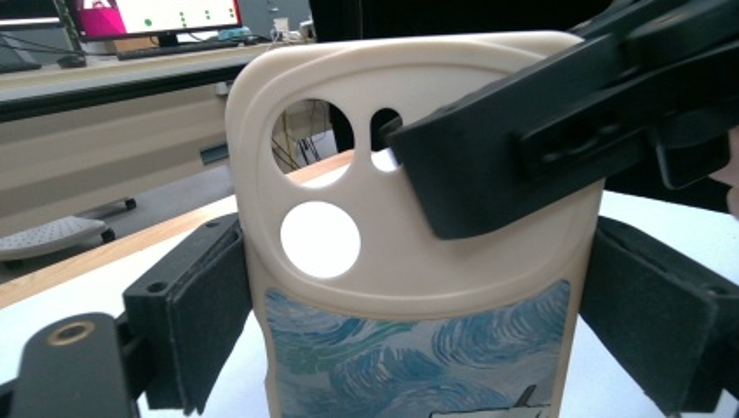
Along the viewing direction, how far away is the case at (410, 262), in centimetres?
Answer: 7.5 cm
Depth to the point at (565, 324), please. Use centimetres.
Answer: 8.0 cm
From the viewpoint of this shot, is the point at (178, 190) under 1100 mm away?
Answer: no
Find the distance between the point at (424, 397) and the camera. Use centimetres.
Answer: 8.4 cm
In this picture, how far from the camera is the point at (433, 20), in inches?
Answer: 52.8 in
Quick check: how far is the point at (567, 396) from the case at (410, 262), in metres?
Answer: 0.198 m
